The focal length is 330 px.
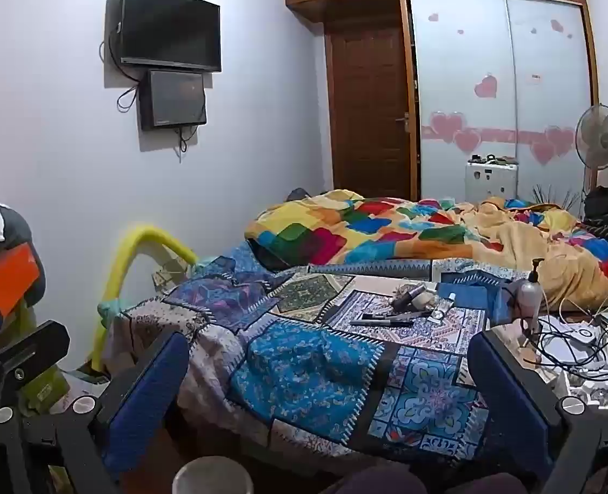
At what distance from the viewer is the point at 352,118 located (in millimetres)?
3092

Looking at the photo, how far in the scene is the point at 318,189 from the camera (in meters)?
3.321

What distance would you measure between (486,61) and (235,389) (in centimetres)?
256.3

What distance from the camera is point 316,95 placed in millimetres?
3090

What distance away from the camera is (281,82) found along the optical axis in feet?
8.075

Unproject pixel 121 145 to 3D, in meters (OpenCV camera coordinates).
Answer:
(-0.813, -0.444, 1.273)

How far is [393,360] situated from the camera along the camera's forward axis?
554 mm

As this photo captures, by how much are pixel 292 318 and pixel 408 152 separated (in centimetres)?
267.4

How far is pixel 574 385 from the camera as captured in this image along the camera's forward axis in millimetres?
437

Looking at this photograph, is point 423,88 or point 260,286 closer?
point 260,286

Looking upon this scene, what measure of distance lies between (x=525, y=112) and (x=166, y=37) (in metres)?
2.385

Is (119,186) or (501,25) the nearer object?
(119,186)

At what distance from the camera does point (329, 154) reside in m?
3.322

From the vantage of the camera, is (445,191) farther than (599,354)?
Yes

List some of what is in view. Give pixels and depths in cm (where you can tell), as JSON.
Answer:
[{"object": "colourful duvet", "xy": [416, 230]}, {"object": "pump bottle", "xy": [530, 295], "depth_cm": 66.9}]

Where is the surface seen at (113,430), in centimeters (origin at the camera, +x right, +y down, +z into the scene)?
(-5.2, 4.9, 6.8)

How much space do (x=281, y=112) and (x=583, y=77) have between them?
2455mm

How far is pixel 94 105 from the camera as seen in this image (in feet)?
3.607
